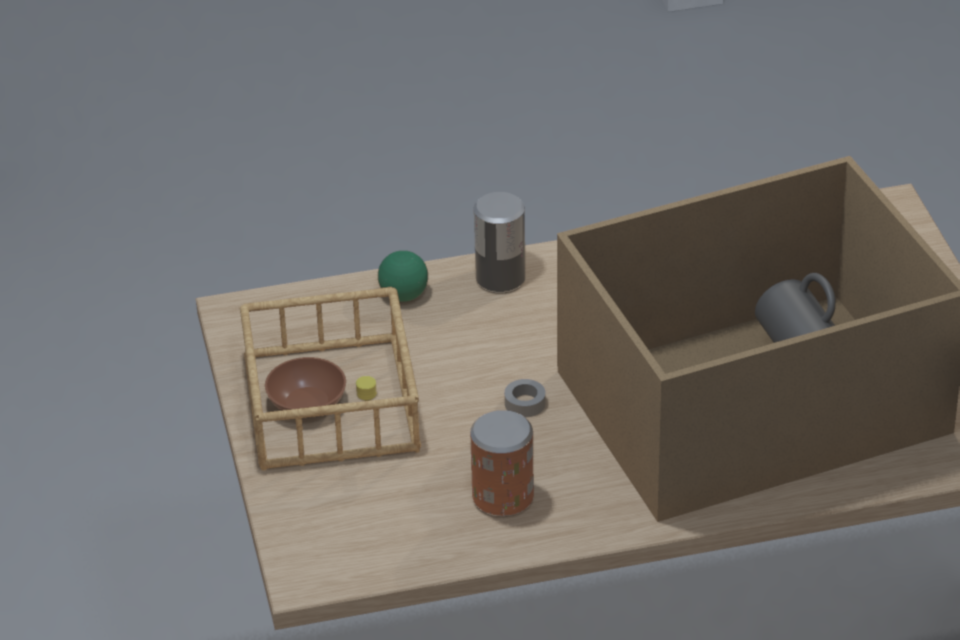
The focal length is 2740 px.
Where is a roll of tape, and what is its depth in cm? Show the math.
Position in the image: (526, 390)
Edge pixels: (504, 398), (545, 398)
Span in the image = 545 - 504 = 41 px
Real span ≈ 5.1 cm
Distance from the camera = focal length × real span / span in the image = 2740 × 5.1 / 41 = 340.8 cm
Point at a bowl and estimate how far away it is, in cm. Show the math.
Position in the image: (305, 383)
Edge pixels: (265, 387), (345, 377)
Span in the image = √((345 - 265)² + (387 - 377)²) = 81 px
Real span ≈ 10.1 cm
Distance from the camera = focal length × real span / span in the image = 2740 × 10.1 / 81 = 341.7 cm
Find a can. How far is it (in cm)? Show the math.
Position in the image: (499, 242)
Edge pixels: (498, 192), (500, 292)
Span in the image = √((500 - 498)² + (292 - 192)²) = 100 px
Real span ≈ 13.3 cm
Distance from the camera = focal length × real span / span in the image = 2740 × 13.3 / 100 = 364.4 cm
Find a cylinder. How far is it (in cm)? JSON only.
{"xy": [366, 388], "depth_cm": 341.7}
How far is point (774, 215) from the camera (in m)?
3.436
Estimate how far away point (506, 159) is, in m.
5.202
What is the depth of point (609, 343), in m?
3.247
